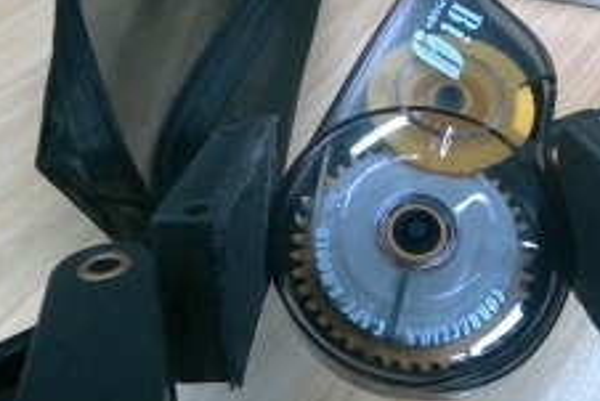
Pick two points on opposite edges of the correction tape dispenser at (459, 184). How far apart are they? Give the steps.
Real size ≈ 6.7 cm
Endpoints: (342, 373), (543, 51)
Size in the image = √((543 − 342)² + (373 − 51)²) = 380 px
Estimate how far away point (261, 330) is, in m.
0.191
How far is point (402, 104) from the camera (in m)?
0.101
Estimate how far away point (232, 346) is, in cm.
7.7
